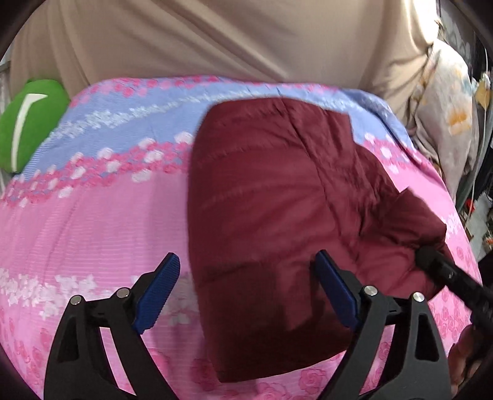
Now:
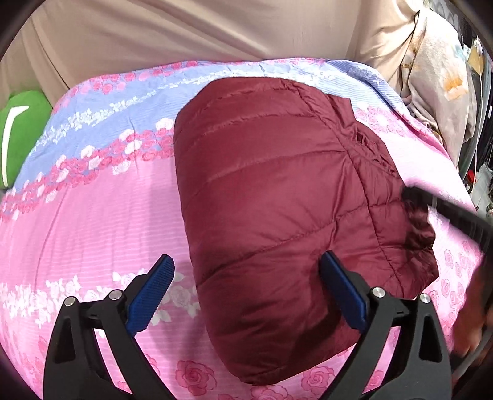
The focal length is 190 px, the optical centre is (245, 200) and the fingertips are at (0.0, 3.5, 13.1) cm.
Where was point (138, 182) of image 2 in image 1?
[158, 192]
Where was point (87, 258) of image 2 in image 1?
[104, 259]
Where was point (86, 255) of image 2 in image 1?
[103, 256]
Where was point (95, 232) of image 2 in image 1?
[113, 235]
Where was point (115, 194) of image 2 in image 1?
[135, 201]
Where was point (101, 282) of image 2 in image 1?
[119, 284]
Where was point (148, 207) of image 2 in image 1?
[167, 217]
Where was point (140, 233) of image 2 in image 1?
[157, 240]
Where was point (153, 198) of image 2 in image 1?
[172, 209]
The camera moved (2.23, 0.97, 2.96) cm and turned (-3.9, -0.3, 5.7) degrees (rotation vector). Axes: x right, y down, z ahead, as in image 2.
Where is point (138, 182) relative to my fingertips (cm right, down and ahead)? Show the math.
In image 1: (158, 192)
Lens distortion: too large to triangulate
Depth by eye ≈ 24.7 cm
Right of the camera ≈ -15.8 cm
Down from the camera ≈ -2.7 cm
Offset = (right, down, depth) - fingertips = (-15.8, -2.7, 24.7) - (0.0, 3.5, 13.1) = (-15.8, -6.2, 11.6) cm
If I closed now, would that point be between the fingertips? no
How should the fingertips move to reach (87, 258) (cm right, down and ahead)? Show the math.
In image 1: (104, 259)
Lens distortion: too large to triangulate
Depth by eye ≈ 16.8 cm
Right of the camera ≈ -19.8 cm
Down from the camera ≈ 7.2 cm
Offset = (right, down, depth) - fingertips = (-19.8, 7.2, 16.8) - (0.0, 3.5, 13.1) = (-19.8, 3.7, 3.7) cm
If I closed now, would that point be between the fingertips? no
